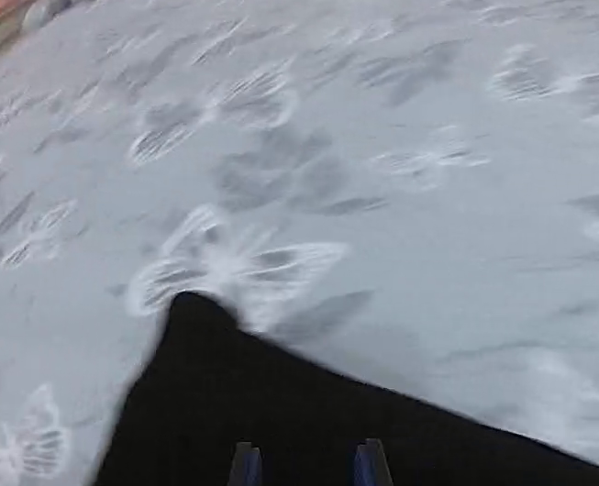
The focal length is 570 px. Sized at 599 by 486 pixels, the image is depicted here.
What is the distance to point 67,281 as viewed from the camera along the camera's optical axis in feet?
1.127

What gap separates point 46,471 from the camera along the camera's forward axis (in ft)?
0.779

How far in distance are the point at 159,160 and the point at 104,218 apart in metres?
0.069

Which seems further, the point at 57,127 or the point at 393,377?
the point at 57,127

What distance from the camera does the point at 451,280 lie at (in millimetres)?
273

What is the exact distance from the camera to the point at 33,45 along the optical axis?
868mm

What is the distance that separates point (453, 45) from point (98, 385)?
0.409m

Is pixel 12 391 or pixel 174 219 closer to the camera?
pixel 12 391

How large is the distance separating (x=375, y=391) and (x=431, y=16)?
45.8 cm

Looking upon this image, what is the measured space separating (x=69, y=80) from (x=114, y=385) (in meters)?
0.506

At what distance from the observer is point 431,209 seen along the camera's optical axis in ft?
1.038

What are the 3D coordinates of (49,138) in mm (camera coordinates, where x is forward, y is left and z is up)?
(521, 246, 109)

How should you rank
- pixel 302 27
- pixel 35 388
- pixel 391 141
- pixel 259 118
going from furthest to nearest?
1. pixel 302 27
2. pixel 259 118
3. pixel 391 141
4. pixel 35 388

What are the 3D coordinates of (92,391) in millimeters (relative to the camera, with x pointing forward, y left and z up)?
(270, 107, -73)

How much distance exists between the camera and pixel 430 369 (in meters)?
0.237

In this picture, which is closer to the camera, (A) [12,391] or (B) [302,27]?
(A) [12,391]

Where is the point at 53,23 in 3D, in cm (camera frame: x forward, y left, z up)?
(95.2, 45.9, 42.9)

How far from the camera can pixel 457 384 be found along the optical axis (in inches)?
9.00

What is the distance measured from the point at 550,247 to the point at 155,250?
229mm

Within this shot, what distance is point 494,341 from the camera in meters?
0.240

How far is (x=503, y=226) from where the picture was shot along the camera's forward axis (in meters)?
0.295

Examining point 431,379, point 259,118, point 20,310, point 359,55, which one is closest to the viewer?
point 431,379

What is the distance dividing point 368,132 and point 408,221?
105 millimetres
